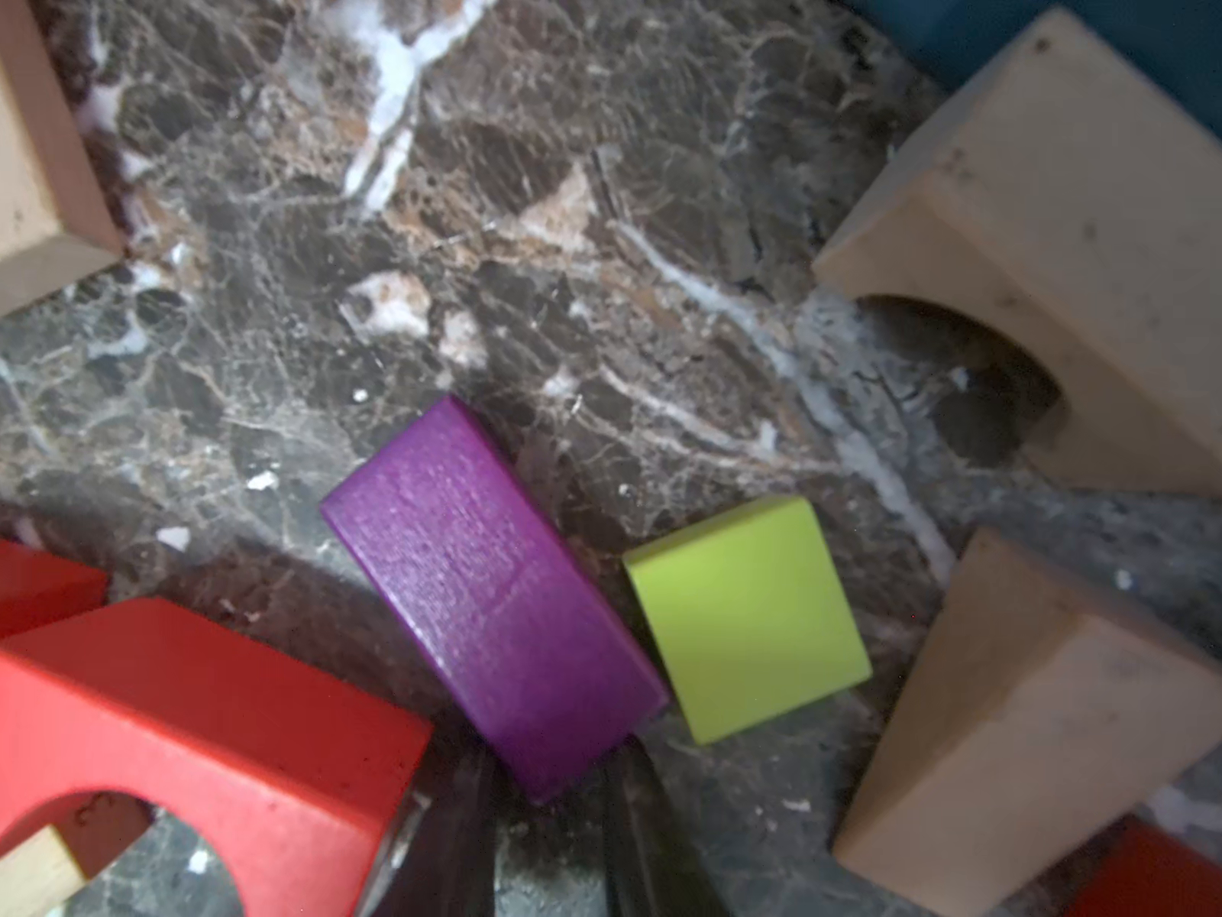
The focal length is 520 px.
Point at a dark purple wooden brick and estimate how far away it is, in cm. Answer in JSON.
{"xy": [547, 673], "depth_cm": 8.4}
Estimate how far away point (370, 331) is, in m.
0.10
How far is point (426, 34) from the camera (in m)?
0.10
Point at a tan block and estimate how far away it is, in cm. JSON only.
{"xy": [1061, 704], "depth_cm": 7.7}
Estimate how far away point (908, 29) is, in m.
0.08
